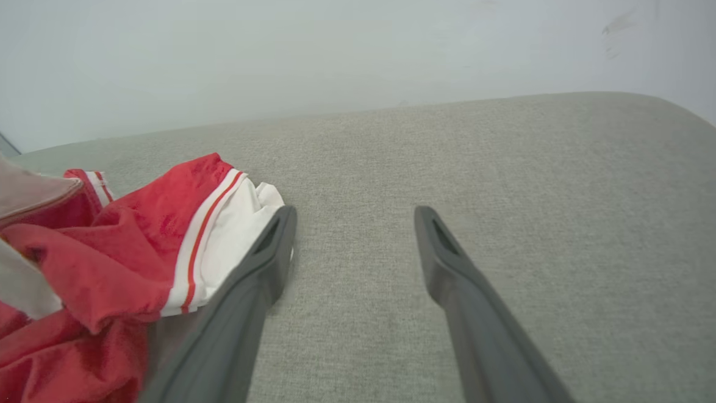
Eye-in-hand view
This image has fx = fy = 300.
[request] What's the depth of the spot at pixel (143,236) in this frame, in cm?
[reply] 20.8
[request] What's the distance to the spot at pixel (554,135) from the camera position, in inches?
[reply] 11.6
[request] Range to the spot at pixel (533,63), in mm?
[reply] 509
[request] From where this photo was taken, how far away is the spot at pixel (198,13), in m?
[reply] 0.493
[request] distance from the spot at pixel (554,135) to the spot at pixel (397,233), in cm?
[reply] 20.1
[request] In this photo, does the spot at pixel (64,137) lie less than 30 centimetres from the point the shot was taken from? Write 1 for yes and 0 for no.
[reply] 0
